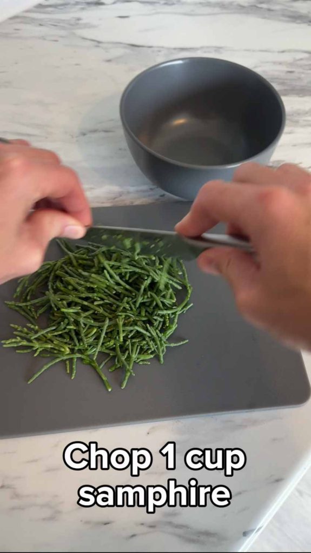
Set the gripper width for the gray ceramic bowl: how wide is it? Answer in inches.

about 7.8 in

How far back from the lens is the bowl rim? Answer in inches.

about 31.6 in

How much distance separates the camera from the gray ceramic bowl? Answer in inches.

about 37.4 in

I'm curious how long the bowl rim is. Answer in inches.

about 7.5 in

